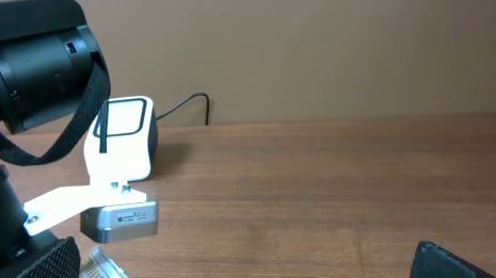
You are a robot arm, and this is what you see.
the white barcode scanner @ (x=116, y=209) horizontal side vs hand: left
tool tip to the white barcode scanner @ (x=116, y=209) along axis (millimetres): 98
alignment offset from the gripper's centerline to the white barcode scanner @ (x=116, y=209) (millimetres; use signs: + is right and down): (-79, 60)
